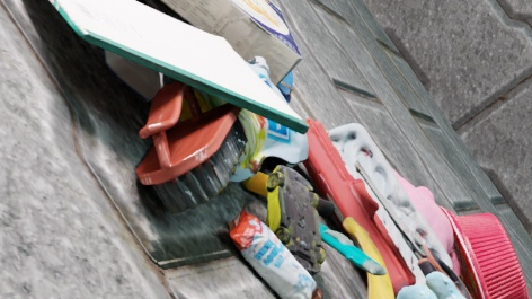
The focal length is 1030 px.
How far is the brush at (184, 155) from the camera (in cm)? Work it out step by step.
Opposite edges: (219, 104), (173, 213)
Real size across the view ~ 8.2 cm
Size in pixels = sqrt((219 - 173)**2 + (213 - 104)**2) = 118 px
Distance from the camera = focal length * real size / size in pixels = 1030 * 8.2 / 118 = 71.6 cm
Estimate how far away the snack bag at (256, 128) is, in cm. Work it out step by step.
Opposite edges: (254, 57), (296, 165)
Real size across the view ~ 9.9 cm
Size in pixels = sqrt((296 - 254)**2 + (165 - 57)**2) = 116 px
Distance from the camera = focal length * real size / size in pixels = 1030 * 9.9 / 116 = 87.9 cm
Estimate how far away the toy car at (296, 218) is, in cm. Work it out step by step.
Opposite edges: (292, 168), (303, 266)
Real size across the view ~ 8.2 cm
Size in pixels = sqrt((303 - 292)**2 + (266 - 168)**2) = 99 px
Distance from the camera = focal length * real size / size in pixels = 1030 * 8.2 / 99 = 85.3 cm
